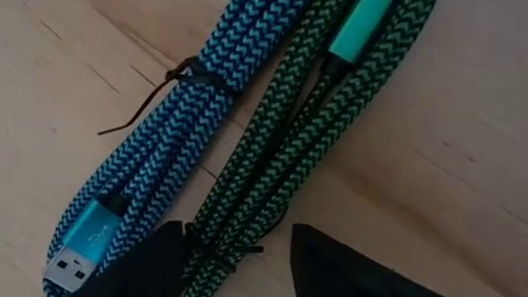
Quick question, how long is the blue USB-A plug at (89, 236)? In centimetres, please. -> 3.3
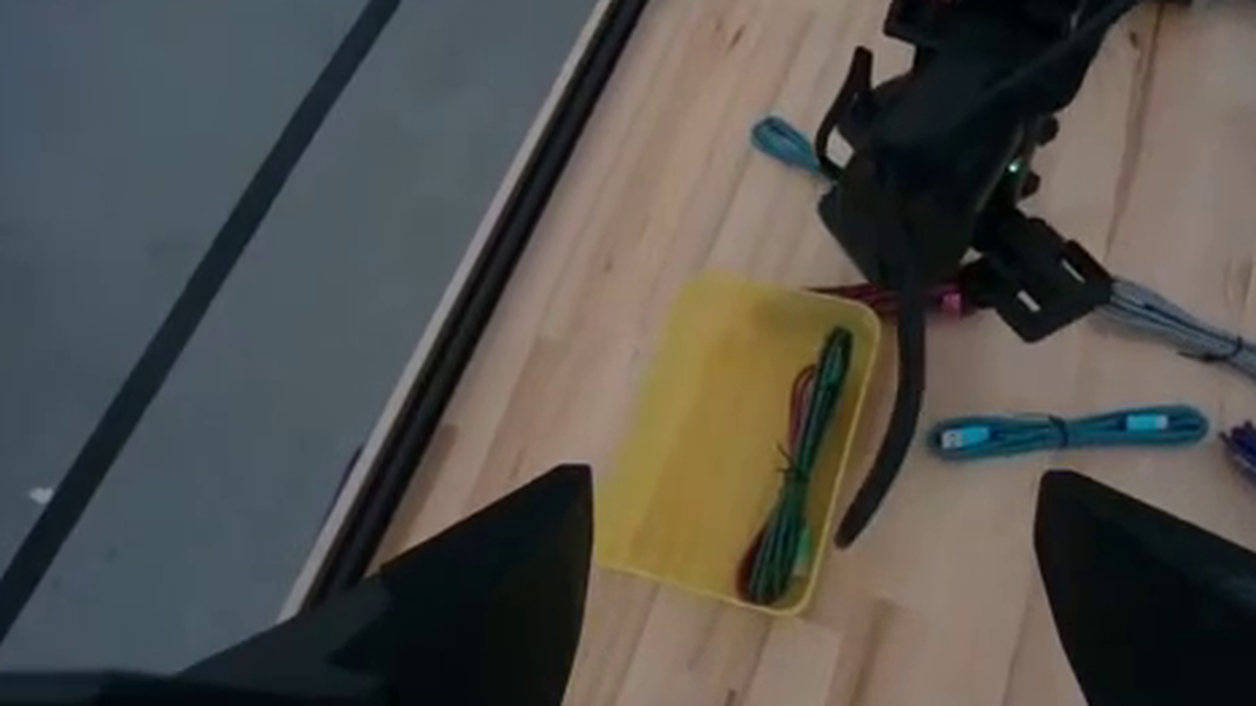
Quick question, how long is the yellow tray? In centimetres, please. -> 20.3
